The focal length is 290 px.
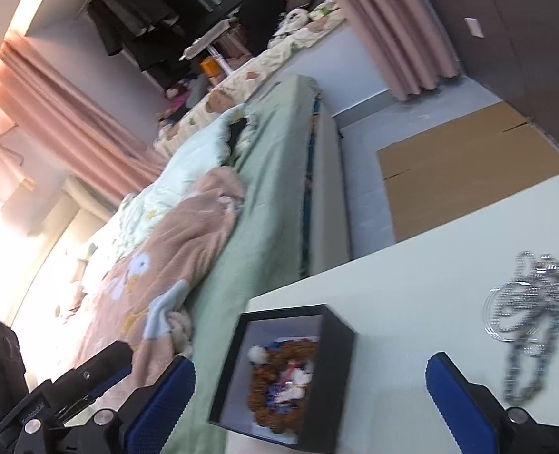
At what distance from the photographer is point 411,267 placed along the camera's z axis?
0.857 ft

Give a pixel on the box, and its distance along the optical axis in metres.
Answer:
[333, 388], 0.201 metres

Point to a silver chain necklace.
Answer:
[531, 307]

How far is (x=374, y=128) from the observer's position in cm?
147.2

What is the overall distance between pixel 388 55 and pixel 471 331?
147.4 centimetres

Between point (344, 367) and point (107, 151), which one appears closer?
point (344, 367)

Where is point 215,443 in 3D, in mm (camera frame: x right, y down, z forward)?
(-83, 248, 268)

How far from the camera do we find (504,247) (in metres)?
0.203

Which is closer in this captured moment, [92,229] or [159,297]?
[159,297]

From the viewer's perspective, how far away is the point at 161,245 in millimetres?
581

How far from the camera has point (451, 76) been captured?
1249mm

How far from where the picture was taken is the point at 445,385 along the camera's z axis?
3.13 inches

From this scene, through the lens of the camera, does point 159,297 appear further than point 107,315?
No

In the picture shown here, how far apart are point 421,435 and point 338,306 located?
15.8 cm

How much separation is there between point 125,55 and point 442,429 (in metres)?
3.138

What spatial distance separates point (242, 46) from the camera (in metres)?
2.048

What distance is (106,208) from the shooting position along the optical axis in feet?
7.464

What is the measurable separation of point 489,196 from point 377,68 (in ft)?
3.093

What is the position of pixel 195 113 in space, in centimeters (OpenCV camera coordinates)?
(-55.1, -74.7, 176.0)
